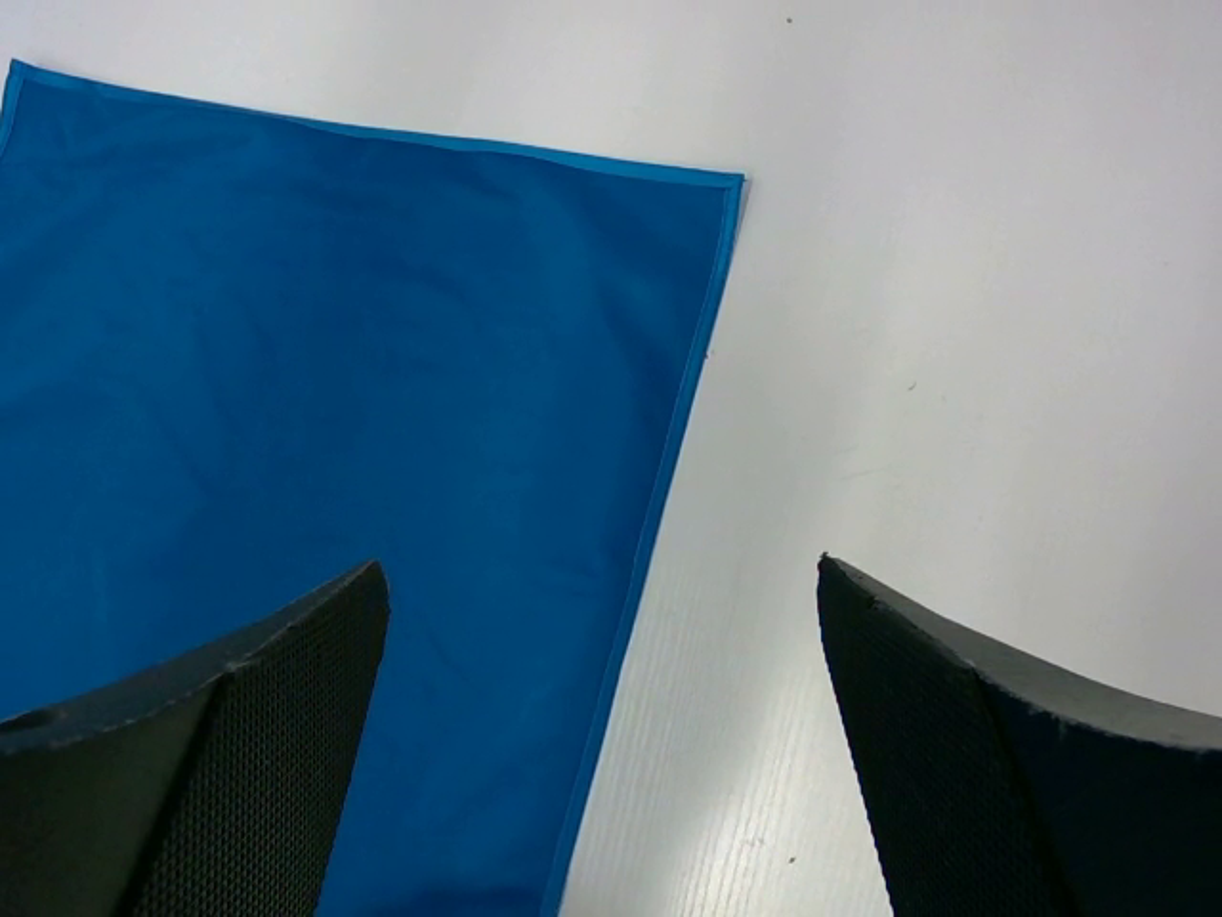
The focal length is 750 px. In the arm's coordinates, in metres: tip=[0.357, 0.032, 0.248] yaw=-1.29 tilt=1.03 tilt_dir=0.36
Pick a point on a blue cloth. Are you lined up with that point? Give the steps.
Blue cloth: at (308, 348)
Going straight down, the gripper lands at: (667, 575)
Error right in the image ≈ -0.200 m
Error up in the image ≈ 0.129 m
Image right, in the arm's axes = (cos(yaw), sin(yaw)) = (cos(-1.29), sin(-1.29)) = (0.277, -0.961)
Image up, in the arm's axes = (-sin(yaw), cos(yaw)) = (0.961, 0.277)
Move = error right × image right + error up × image up = -0.200 × (0.277, -0.961) + 0.129 × (0.961, 0.277) = (0.069, 0.228) m
Goal = tip + move = (0.357, 0.032) + (0.069, 0.228) = (0.426, 0.260) m
Distance to move = √(0.069² + 0.228²) = 0.238 m
Lined up (within 0.02 m)? 0.238 ≥ 0.02, so no
